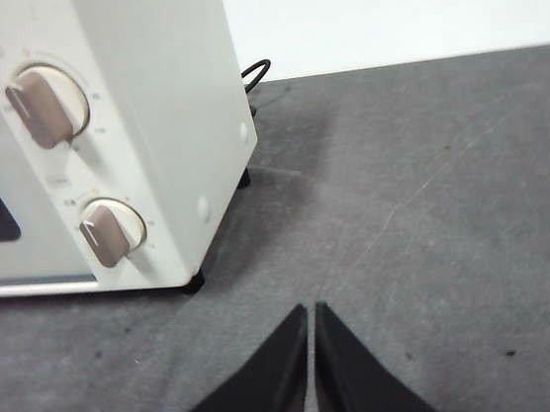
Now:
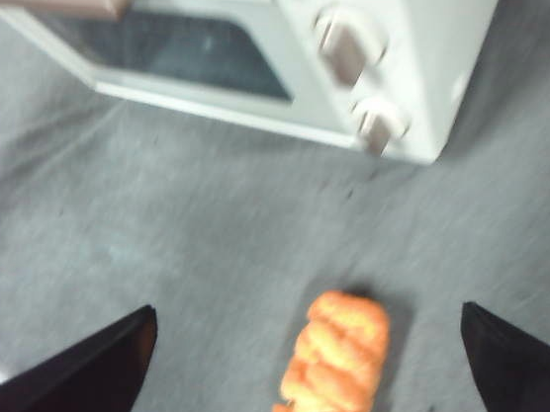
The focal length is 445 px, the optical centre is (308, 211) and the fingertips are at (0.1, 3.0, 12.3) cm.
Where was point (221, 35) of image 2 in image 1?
out of view
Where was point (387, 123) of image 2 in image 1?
[113, 219]
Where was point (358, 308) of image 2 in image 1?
out of view
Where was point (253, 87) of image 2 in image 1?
out of view
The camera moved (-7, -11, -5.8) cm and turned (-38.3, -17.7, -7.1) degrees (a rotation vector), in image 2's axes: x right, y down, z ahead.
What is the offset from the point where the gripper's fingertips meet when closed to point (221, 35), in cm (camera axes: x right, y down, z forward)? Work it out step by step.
In image 1: out of view, so can't triangulate
Depth: about 26.0 cm
Right of the camera = (x - centre x) * depth / focal length = (221 - 308) * 26.0 / 445 = -5.1 cm
Down from the camera = (y - centre y) * depth / focal length = (35 - 211) * 26.0 / 445 = -10.3 cm
From the fingertips = (right, down, depth) - fingertips = (-5.1, -10.3, 26.0) - (0.1, 3.0, 12.3) = (-5.2, -13.3, 13.7) cm
Between the fingers? no
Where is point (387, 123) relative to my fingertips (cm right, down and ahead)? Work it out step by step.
In image 1: (113, 219)
Lens distortion: small
With the camera's turn undone = (113, 219) rotated by (38.3, 17.7, 7.1) degrees = (259, -136)
Disparity in y = -136 - 123 = -259 px
Pixels from centre = -136 - 211 = -347 px
Depth = (focal length * move down - pixels from centre * move ahead) / disparity = (445 * (-11) - (-347) * (-5.8)) / (-259) = (-4895 - 2012.6) / (-259) = -6907.6 / (-259) = 26.7 cm
Right of the camera = (x - centre x) * depth / focal length = (387 - 308) * 26.7 / 445 = 4.7 cm
Down from the camera = (y - centre y) * depth / focal length = (123 - 211) * 26.7 / 445 = -5.3 cm
From the fingertips = (right, down, depth) - fingertips = (4.7, -5.3, 26.7) - (0.1, 3.0, 12.3) = (4.6, -8.3, 14.4) cm
Between the fingers? no
